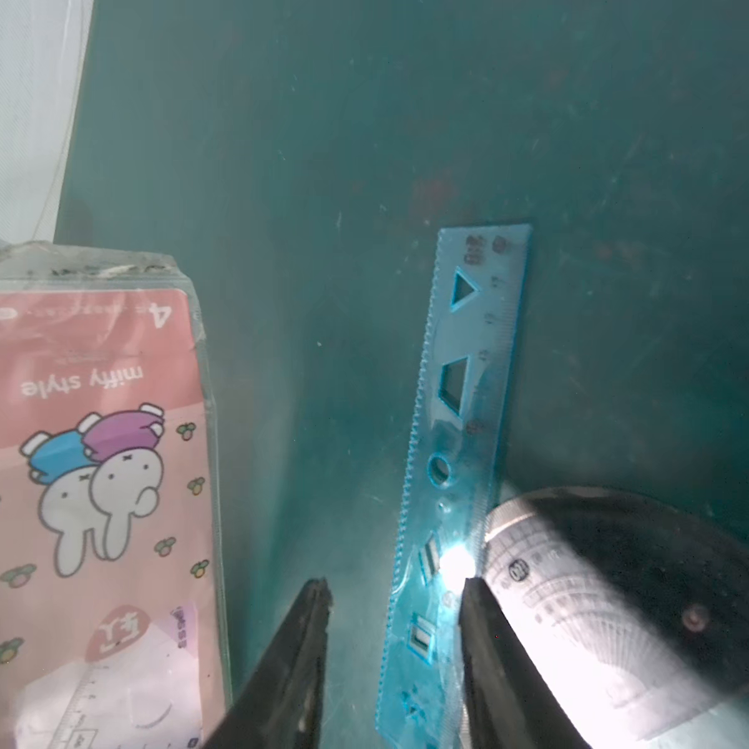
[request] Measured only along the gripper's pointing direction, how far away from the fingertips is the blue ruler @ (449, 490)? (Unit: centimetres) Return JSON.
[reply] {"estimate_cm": 4.2}
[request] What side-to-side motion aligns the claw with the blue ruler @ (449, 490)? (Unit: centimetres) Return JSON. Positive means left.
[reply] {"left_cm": -2.2}
